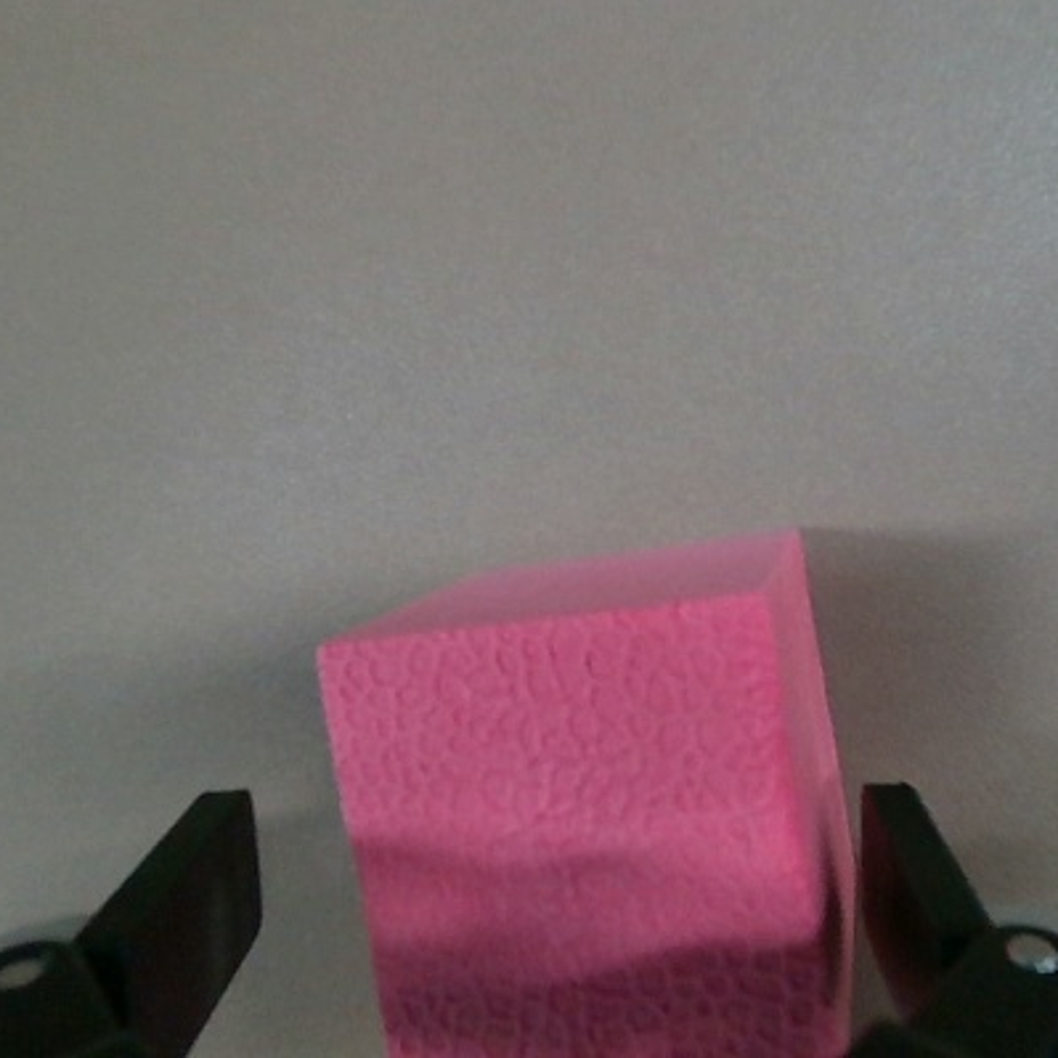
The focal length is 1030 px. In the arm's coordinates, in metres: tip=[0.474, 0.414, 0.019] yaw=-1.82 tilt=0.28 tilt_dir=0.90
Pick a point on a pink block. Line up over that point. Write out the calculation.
Pink block: pixel (589, 778)
Spot straight below the gripper: (561, 799)
Gap right in the image: about 0.016 m
Gap up in the image: about 0.018 m
Image right, in the arm's axes = (cos(yaw), sin(yaw)) = (cos(-1.82), sin(-1.82)) = (-0.247, -0.969)
Image up, in the arm's axes = (-sin(yaw), cos(yaw)) = (0.969, -0.247)
Move = gap right * image right + gap up * image up = 0.016 * (-0.247, -0.969) + 0.018 * (0.969, -0.247) = (0.013, -0.020) m
Target = tip + move = (0.474, 0.414) + (0.013, -0.020) = (0.487, 0.394) m
Distance to move = sqrt(0.013^2 + (-0.020)^2) = 0.024 m
Lined up already (within 0.02 m)? 0.024 >= 0.02, so no
